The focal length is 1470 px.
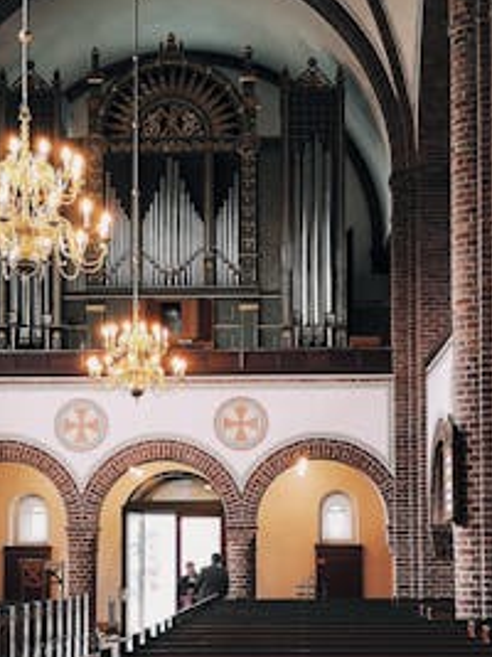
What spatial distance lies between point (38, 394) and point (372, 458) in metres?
5.51

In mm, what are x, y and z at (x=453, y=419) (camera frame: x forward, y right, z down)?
(14476, 2043, 896)

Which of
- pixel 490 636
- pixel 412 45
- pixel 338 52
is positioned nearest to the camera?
pixel 490 636

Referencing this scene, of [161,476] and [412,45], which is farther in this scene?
[161,476]

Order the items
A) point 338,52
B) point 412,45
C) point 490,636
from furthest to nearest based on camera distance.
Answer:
point 338,52 → point 412,45 → point 490,636

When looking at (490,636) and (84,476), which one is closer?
(490,636)

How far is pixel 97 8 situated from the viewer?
1010 inches

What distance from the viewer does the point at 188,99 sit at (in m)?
26.2

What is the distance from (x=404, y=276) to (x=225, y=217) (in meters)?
4.57

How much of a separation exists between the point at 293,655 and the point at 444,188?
1329 cm

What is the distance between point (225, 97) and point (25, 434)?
6961mm

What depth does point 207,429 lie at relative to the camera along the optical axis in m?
23.8

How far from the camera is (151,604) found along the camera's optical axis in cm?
2836

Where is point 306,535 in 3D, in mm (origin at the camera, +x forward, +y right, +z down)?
(27298, 1125, 3851)

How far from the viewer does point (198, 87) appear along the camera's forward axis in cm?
2637

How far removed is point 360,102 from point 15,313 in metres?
7.22

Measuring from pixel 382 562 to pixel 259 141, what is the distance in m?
7.91

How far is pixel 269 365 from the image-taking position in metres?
23.9

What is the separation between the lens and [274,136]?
2716 cm

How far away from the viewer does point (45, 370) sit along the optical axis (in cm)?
2389

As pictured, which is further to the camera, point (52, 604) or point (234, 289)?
point (234, 289)

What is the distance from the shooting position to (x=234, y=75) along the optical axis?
1096 inches

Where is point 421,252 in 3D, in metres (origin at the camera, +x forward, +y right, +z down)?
(21.47, 2.53, -1.08)
